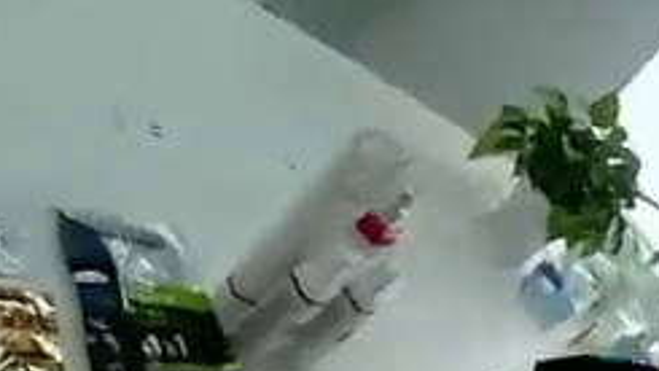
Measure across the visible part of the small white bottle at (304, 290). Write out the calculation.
Actual size ≈ 14.0 cm
Edges: (234, 352), (387, 220)
Size in the image = √((387 - 234)² + (352 - 220)²) = 202 px
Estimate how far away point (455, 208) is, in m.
1.053
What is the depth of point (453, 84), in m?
2.869
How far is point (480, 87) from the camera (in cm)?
277.1
